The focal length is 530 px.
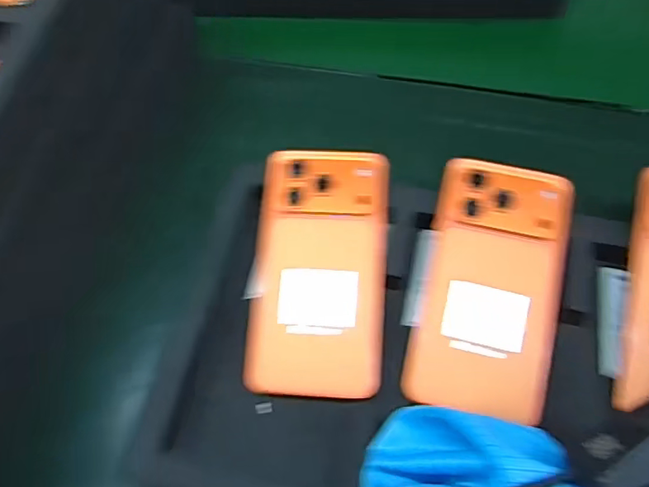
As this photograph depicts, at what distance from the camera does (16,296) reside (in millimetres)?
318

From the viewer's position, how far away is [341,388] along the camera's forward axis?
319mm

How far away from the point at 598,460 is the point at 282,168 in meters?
0.245

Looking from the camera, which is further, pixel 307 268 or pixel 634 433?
pixel 307 268

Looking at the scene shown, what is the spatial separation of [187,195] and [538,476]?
0.993 ft

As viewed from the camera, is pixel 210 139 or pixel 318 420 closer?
pixel 318 420

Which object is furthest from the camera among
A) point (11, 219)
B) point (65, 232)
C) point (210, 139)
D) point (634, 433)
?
point (210, 139)

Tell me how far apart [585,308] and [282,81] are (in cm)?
30.4

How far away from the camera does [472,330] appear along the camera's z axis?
327mm

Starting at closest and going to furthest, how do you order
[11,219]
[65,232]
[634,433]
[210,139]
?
[634,433]
[11,219]
[65,232]
[210,139]

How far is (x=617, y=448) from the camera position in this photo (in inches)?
8.52

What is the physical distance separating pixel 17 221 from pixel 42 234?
0.019 meters

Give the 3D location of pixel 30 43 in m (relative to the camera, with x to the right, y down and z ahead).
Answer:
(-0.172, -0.117, 0.312)

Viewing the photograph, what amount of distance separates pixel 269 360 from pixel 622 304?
0.734 ft

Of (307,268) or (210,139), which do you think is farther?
(210,139)

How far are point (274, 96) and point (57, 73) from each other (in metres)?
0.187

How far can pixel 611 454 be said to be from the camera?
217 millimetres

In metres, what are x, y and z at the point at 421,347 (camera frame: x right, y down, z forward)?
(0.059, 0.064, 0.328)

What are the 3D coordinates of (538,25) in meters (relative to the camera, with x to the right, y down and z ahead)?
(0.196, -0.200, 0.489)

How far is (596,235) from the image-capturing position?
1.188 feet

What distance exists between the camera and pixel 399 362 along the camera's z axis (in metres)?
0.327

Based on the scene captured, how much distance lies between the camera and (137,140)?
395 millimetres

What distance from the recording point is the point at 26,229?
32.0cm
